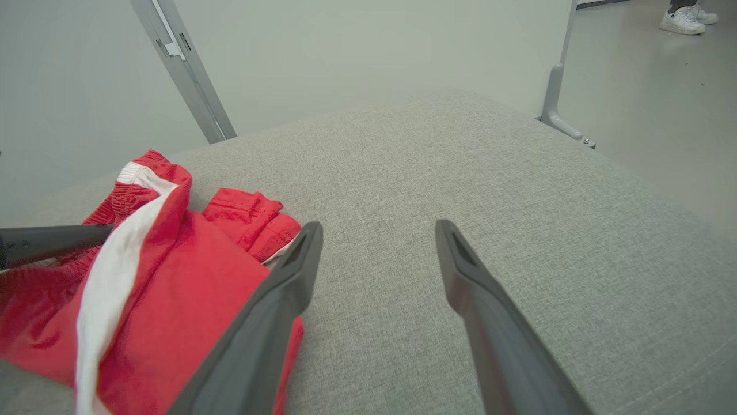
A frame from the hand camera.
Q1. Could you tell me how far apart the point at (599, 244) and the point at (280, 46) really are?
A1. 0.699 m

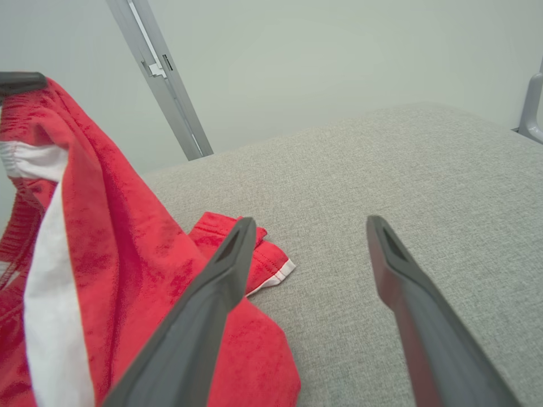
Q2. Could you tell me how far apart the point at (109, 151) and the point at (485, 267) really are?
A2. 0.270 m

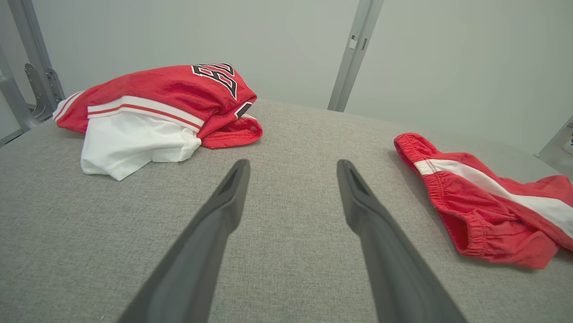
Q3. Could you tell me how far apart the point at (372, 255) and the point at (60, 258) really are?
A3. 0.220 m

